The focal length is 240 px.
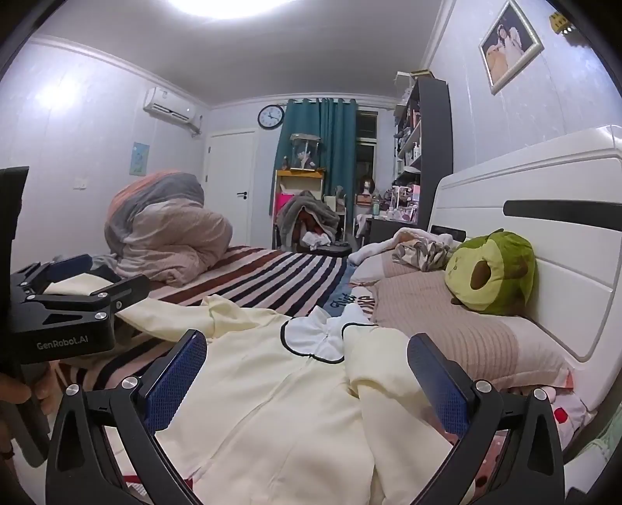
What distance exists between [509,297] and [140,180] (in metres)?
1.565

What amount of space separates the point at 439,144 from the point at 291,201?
1475 millimetres

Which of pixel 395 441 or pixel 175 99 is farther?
pixel 175 99

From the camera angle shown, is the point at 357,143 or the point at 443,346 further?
the point at 357,143

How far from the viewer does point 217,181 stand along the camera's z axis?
352.5 cm

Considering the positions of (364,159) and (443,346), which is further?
(364,159)

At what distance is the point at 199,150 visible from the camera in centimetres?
339.7

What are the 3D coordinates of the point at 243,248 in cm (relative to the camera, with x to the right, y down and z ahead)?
(-43.0, -11.3, 162.0)

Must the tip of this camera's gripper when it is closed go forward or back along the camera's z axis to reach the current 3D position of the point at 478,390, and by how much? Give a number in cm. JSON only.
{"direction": "back", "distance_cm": 6.8}

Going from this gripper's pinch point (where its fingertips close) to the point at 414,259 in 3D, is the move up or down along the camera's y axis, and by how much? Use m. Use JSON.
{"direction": "up", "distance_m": 0.056}

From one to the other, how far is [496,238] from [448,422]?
656mm

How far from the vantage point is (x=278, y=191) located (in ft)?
10.332

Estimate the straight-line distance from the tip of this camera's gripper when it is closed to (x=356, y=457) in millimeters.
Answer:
230

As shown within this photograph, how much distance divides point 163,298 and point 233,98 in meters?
3.751

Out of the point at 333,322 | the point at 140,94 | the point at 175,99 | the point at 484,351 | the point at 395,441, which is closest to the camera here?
the point at 395,441

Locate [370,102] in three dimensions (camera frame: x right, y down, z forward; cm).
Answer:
(93.2, -232.2, 277.8)

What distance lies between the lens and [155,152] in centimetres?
247.0

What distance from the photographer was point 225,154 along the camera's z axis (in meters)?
3.417

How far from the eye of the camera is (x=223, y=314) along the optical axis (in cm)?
53.2

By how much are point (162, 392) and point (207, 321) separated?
46.2cm

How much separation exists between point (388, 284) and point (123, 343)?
83.3cm

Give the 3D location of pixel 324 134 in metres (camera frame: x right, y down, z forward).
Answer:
(0.262, -1.784, 2.945)

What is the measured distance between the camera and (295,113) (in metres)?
2.983

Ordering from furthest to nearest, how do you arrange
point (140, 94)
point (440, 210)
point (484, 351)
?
point (140, 94) → point (440, 210) → point (484, 351)

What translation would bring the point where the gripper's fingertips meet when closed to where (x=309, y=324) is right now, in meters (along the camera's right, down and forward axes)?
(0.007, 0.112, 0.446)

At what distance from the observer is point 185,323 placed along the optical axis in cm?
45.7

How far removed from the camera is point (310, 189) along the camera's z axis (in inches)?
122.04
